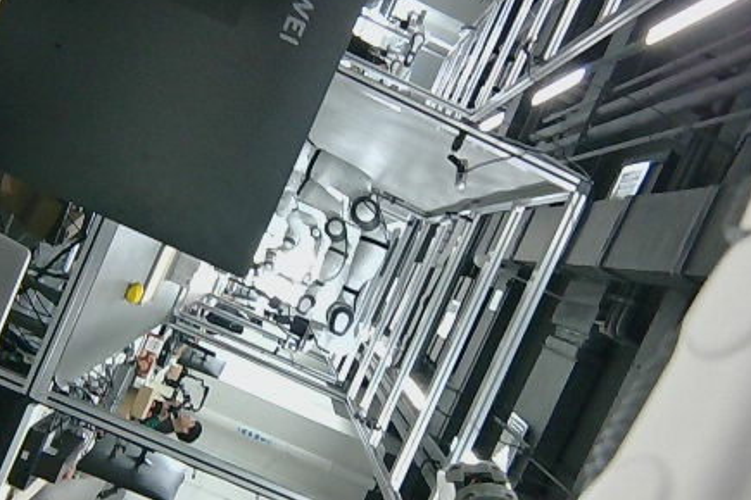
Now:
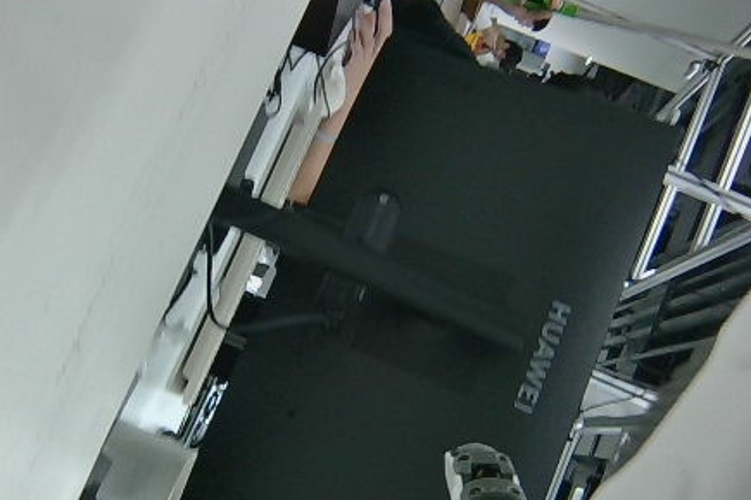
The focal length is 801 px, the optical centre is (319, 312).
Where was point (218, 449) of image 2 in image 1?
out of view
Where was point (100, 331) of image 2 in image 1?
out of view
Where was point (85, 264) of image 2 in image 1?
out of view
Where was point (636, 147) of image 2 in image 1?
out of view
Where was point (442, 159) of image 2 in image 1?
out of view
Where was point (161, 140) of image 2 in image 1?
out of view
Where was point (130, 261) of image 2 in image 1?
out of view
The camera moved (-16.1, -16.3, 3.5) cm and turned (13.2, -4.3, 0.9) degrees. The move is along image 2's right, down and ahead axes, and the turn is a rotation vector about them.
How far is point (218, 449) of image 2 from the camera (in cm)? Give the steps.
Same point in image 1: out of view, so can't triangulate
Depth ≈ 78.2 cm
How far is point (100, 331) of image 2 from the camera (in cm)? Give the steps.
Same point in image 1: out of view, so can't triangulate
Depth ≈ 46.9 cm
